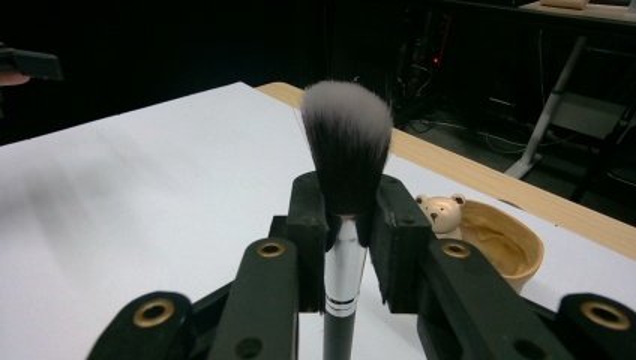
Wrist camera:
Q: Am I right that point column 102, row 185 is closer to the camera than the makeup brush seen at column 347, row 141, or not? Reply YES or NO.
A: NO
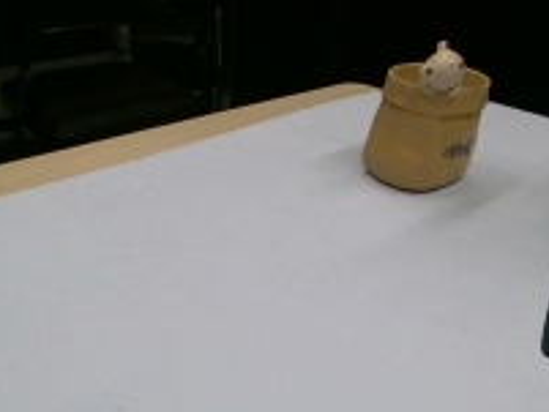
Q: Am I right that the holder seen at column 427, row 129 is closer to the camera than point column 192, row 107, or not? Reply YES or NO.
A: YES
